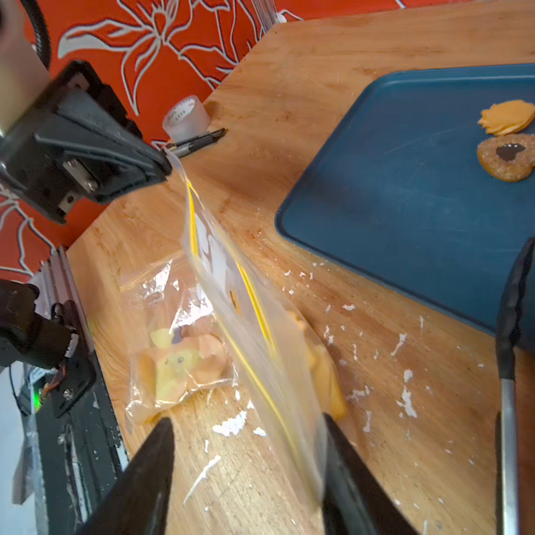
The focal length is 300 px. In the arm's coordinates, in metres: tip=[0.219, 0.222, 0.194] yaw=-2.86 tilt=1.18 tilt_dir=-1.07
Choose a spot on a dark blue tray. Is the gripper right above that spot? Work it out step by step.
Dark blue tray: at (396, 205)
Where the gripper would land: (360, 477)
Error right in the image ≈ 0.087 m
Error up in the image ≈ 0.218 m
Image right, in the arm's axes = (cos(yaw), sin(yaw)) = (cos(-2.86), sin(-2.86)) = (-0.961, -0.278)
Image up, in the arm's axes = (-sin(yaw), cos(yaw)) = (0.278, -0.961)
Move = error right × image right + error up × image up = 0.087 × (-0.961, -0.278) + 0.218 × (0.278, -0.961) = (-0.023, -0.234) m
New position = tip + move = (0.219, 0.222) + (-0.023, -0.234) = (0.196, -0.012) m
Distance to move = √((-0.023)² + (-0.234)²) = 0.235 m
Lined up (within 0.02 m)? 0.235 ≥ 0.02, so no
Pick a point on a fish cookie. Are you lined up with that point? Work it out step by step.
Fish cookie: at (509, 154)
Where the gripper would land: (360, 477)
Error right in the image ≈ 0.184 m
Error up in the image ≈ 0.218 m
Image right, in the arm's axes = (cos(yaw), sin(yaw)) = (cos(-2.86), sin(-2.86)) = (-0.961, -0.278)
Image up, in the arm's axes = (-sin(yaw), cos(yaw)) = (0.278, -0.961)
Move = error right × image right + error up × image up = 0.184 × (-0.961, -0.278) + 0.218 × (0.278, -0.961) = (-0.116, -0.261) m
New position = tip + move = (0.219, 0.222) + (-0.116, -0.261) = (0.103, -0.039) m
Distance to move = √((-0.116)² + (-0.261)²) = 0.286 m
Lined up (within 0.02 m)? 0.286 ≥ 0.02, so no
